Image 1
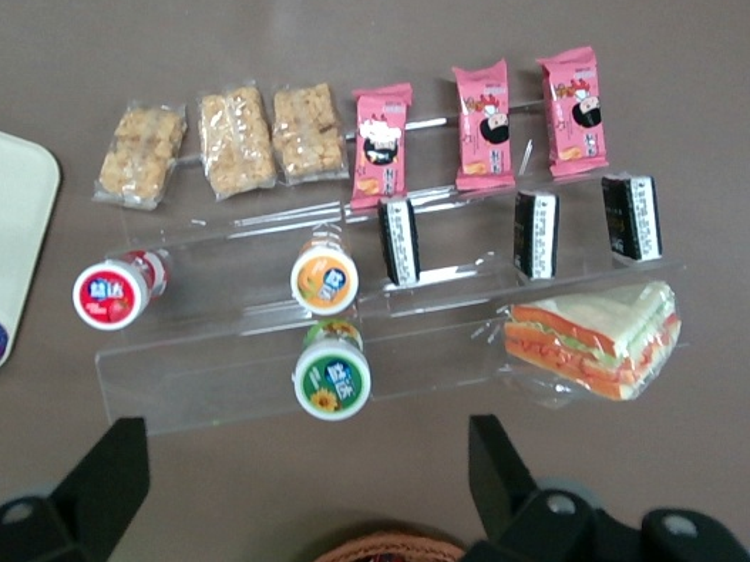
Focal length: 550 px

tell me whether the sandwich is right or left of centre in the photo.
right
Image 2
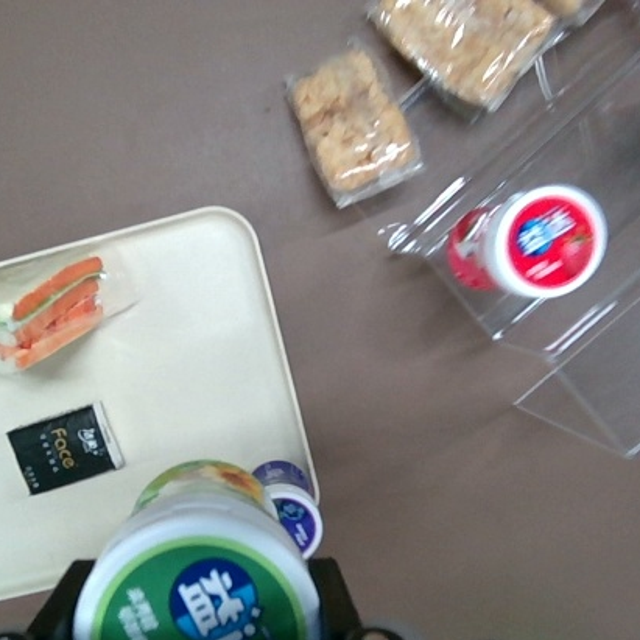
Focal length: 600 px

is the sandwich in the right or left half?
left
